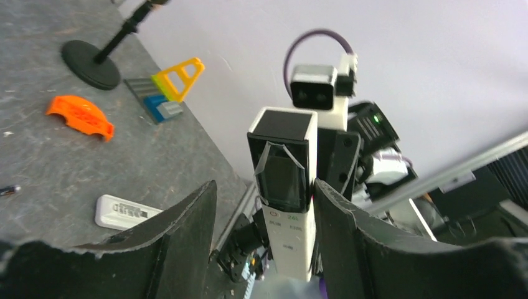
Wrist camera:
sideways move to the white remote @ (119, 213):
222 millimeters to the left
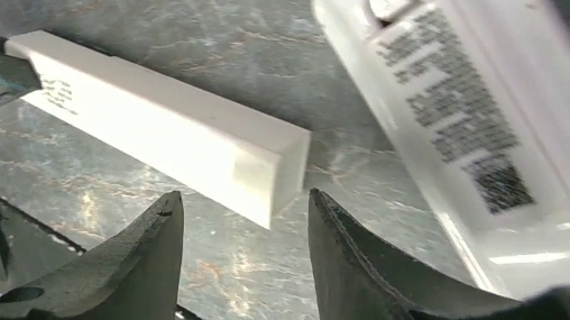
sideways move to the wider white block @ (223, 147):
7 millimeters to the left
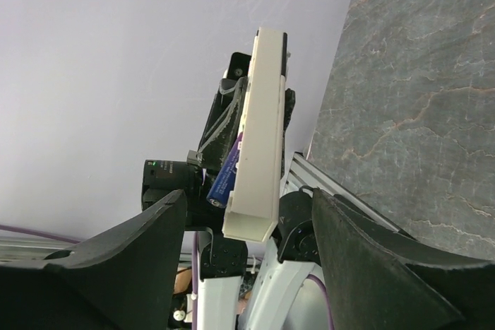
sideways move to the purple-blue battery @ (222, 186):
12 millimeters to the left
